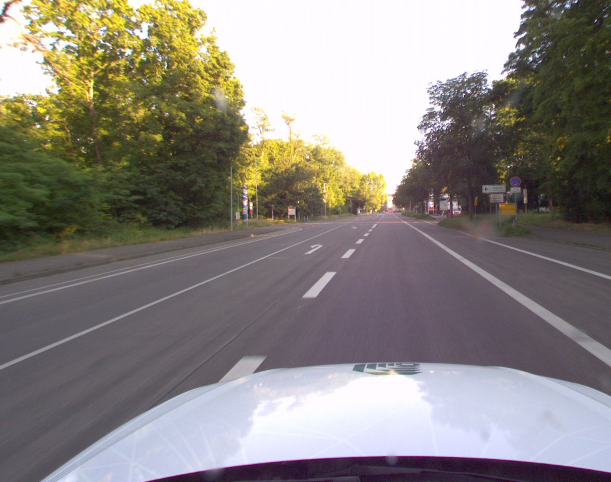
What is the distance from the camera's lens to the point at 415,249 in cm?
1574

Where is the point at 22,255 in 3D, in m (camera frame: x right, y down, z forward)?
(-10.98, 0.47, 18.97)

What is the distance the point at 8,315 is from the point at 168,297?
99.3 inches

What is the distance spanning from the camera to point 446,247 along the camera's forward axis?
16544 millimetres

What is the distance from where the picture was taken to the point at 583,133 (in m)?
16.9

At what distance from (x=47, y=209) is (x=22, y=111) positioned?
875cm

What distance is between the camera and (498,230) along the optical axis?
23.0 meters

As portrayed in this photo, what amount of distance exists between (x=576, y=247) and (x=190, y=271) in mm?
14812

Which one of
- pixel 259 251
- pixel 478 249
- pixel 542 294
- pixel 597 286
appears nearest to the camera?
pixel 542 294

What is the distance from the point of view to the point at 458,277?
8904 millimetres

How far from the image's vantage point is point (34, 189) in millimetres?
21572

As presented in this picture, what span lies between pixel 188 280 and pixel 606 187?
75.1 ft

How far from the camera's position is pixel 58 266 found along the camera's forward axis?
17.0 m

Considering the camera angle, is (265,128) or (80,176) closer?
(80,176)

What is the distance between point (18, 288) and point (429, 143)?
2502 cm

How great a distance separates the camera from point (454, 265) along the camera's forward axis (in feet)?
35.8

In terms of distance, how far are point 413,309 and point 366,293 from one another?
1.47 m

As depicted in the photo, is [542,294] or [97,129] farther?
[97,129]

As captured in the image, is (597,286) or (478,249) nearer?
(597,286)

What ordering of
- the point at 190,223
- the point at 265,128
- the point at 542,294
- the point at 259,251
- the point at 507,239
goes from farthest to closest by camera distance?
the point at 265,128
the point at 190,223
the point at 507,239
the point at 259,251
the point at 542,294

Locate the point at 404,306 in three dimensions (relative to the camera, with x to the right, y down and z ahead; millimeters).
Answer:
(1628, 1039, 6508)

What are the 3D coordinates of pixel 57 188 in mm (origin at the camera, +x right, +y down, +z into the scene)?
(-11725, -2645, 22456)

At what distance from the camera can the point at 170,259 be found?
718 inches
